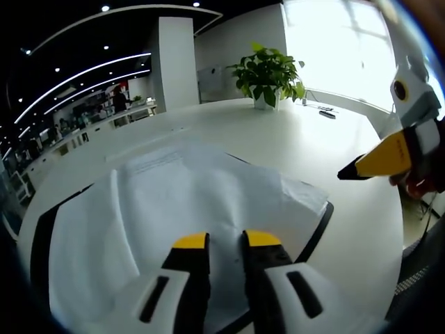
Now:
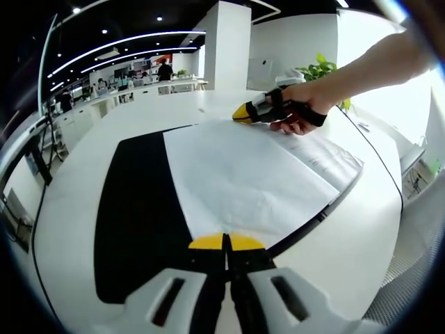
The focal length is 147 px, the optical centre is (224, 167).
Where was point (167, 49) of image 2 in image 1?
[121, 77]
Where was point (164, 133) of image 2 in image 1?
[58, 208]
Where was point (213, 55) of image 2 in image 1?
[159, 76]
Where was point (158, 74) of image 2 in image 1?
[114, 105]
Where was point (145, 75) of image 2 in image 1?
[102, 108]
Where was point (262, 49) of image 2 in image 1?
[209, 57]
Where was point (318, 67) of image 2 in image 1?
[253, 58]
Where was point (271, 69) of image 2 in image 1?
[221, 77]
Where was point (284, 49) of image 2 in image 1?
[231, 53]
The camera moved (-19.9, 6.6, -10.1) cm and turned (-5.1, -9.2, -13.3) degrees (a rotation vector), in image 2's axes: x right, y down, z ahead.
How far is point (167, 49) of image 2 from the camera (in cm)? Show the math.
Same point in image 1: (121, 77)
Lens distortion: too large to triangulate
Depth ≈ 460.0 cm
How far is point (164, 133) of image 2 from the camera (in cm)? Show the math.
Same point in image 1: (58, 208)
Lens distortion: too large to triangulate
Depth ≈ 29.9 cm
